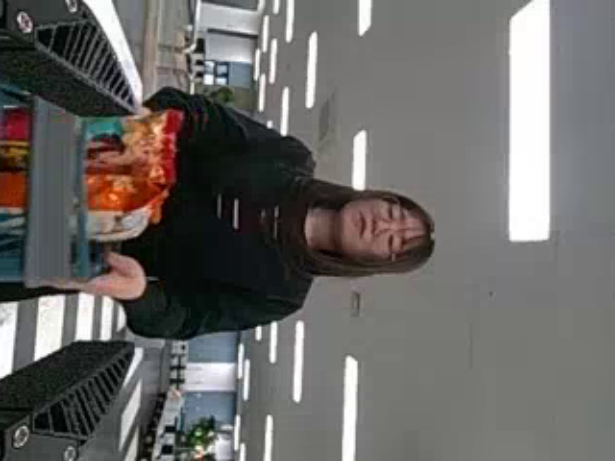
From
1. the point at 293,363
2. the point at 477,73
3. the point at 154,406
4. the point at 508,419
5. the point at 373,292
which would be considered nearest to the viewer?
the point at 508,419

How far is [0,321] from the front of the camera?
7.380 ft

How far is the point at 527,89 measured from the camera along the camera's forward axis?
2.21 m

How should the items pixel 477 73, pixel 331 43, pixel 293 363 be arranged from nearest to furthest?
pixel 477 73 → pixel 331 43 → pixel 293 363

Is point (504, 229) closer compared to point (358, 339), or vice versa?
point (504, 229)

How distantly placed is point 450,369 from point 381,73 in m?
2.88

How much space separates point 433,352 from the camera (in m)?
2.94

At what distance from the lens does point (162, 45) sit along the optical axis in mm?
6644

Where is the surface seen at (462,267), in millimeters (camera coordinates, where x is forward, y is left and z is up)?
(2689, -978, -238)

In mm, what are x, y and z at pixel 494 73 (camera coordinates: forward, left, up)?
(2486, -1100, 924)

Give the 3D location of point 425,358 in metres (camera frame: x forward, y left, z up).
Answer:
(3.041, -0.848, -0.922)

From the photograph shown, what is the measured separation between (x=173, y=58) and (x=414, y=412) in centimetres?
640.3

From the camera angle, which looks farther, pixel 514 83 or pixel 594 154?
pixel 514 83

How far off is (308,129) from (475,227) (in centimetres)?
490.4

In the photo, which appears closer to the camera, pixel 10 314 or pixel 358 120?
pixel 10 314

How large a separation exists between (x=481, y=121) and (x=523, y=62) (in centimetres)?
41.9

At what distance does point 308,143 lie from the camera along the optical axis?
697.3 cm

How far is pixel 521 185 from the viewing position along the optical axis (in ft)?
7.21

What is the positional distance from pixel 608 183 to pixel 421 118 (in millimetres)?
1752

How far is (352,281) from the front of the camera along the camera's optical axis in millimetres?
4607

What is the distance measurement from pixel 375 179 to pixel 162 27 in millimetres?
5054

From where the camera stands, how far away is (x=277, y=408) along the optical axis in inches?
312.41

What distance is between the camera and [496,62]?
246.6 cm
